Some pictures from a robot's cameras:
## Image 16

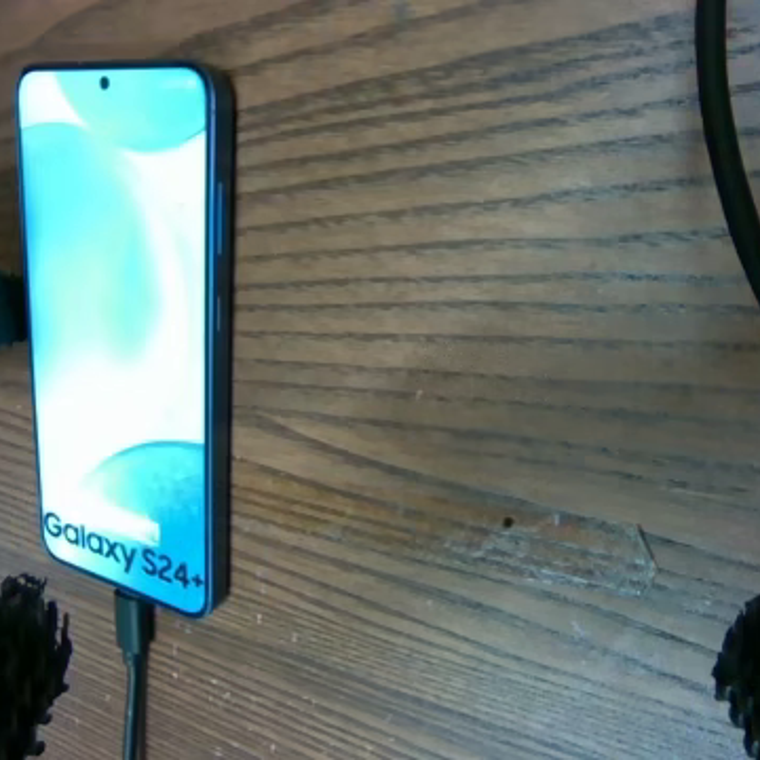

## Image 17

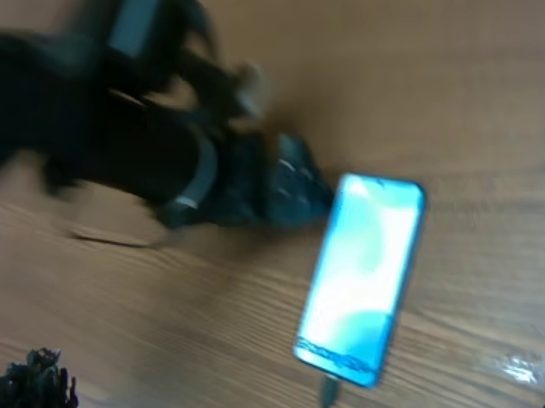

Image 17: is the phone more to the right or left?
Right.
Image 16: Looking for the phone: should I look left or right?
Left.
